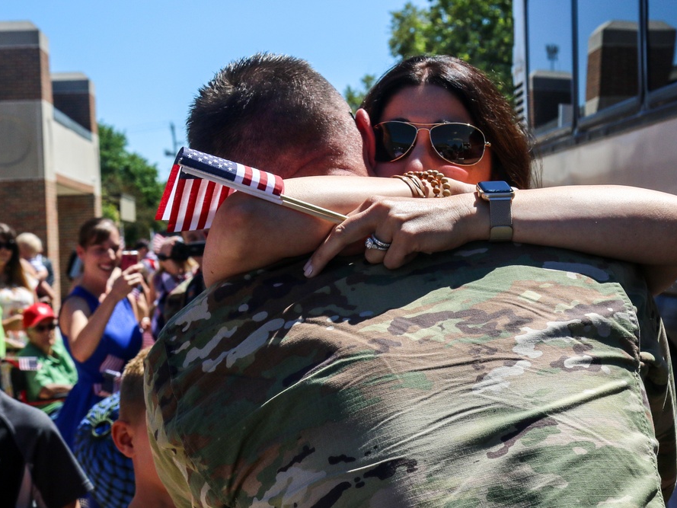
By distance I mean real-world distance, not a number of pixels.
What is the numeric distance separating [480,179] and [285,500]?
1.26 meters

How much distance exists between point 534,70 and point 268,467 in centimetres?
591

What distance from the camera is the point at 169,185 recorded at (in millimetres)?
1521

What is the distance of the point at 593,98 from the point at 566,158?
56cm

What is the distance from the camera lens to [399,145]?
2104mm

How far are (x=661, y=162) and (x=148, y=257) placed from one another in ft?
32.9

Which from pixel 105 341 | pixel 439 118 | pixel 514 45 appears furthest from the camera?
pixel 514 45

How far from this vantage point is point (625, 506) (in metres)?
1.10

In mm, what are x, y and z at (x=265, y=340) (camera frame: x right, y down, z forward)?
(-126, 150, 1281)

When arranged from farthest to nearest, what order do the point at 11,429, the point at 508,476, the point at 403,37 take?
the point at 403,37 > the point at 11,429 > the point at 508,476

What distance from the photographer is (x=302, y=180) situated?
1.45m

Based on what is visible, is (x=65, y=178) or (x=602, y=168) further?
(x=65, y=178)

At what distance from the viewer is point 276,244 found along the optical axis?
4.53 ft

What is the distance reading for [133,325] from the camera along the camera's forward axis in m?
4.92

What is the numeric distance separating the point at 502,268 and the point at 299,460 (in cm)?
50

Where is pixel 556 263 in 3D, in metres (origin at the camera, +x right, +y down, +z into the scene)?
(0.41, 0.02, 1.38)

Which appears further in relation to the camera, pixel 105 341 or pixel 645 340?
pixel 105 341

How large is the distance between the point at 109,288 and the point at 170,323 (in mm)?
4020

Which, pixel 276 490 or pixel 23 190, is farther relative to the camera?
pixel 23 190

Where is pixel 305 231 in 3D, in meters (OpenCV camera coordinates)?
(-0.06, -0.04, 1.40)

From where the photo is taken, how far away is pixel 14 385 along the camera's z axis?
5136 millimetres

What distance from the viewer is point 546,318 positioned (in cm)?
125

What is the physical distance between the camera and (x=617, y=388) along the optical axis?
1.23 m
